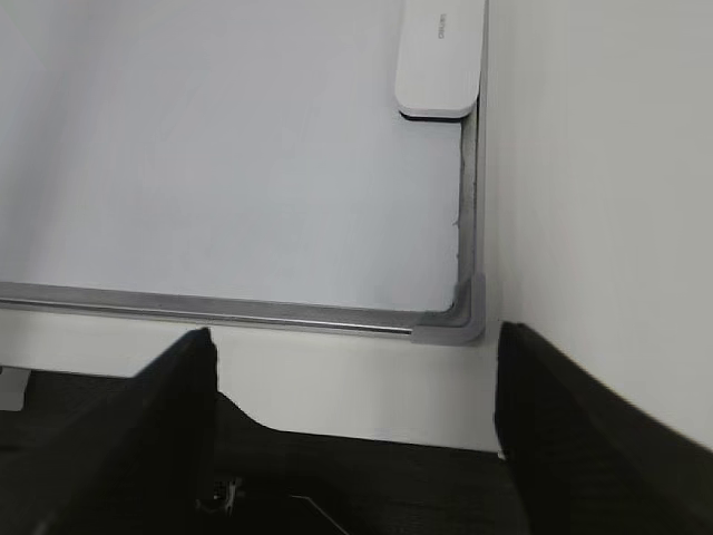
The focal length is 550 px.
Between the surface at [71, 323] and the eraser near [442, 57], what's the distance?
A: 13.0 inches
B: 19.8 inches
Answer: A
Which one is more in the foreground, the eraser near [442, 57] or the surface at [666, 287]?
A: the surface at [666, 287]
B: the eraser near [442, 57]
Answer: A
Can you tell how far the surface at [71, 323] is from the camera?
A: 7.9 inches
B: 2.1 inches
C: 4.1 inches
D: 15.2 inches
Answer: D
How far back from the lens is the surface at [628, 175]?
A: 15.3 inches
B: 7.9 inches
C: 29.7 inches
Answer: A
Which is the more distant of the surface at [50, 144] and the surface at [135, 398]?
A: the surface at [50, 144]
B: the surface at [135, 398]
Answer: A
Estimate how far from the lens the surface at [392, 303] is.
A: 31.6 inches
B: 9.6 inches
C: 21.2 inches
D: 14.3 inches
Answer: D
